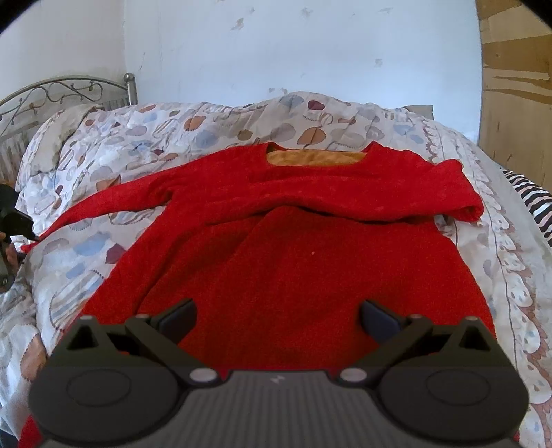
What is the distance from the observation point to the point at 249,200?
0.272m

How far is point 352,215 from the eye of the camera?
0.827 ft

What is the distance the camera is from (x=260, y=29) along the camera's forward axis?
1.098 metres

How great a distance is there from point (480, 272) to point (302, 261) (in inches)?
7.00

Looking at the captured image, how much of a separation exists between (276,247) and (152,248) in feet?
0.444

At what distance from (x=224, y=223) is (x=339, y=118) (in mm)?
428

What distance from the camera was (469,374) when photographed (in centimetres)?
4.5

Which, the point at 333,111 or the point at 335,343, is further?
the point at 333,111

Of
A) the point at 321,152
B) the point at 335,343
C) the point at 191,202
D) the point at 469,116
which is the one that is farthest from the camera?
the point at 469,116

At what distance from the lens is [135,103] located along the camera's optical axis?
1.540 m

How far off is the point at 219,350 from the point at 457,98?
1568 mm

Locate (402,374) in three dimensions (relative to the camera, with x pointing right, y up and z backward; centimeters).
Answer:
(3.0, -3.3, -5.1)

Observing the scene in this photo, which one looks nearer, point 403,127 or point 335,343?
point 335,343

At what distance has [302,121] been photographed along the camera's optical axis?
1.734 ft

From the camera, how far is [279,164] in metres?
0.401

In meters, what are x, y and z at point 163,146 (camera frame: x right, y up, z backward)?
(-0.294, 0.235, -0.574)

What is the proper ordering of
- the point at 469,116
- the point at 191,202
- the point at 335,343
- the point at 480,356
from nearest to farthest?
the point at 480,356
the point at 335,343
the point at 191,202
the point at 469,116

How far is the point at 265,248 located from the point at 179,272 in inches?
3.13

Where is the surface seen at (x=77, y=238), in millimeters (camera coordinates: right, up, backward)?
(-313, 0, -306)

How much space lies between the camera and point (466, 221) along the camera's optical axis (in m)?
0.259

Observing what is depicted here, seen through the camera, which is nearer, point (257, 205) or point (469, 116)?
point (257, 205)

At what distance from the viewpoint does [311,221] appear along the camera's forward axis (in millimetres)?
249

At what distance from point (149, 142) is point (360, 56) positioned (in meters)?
1.163
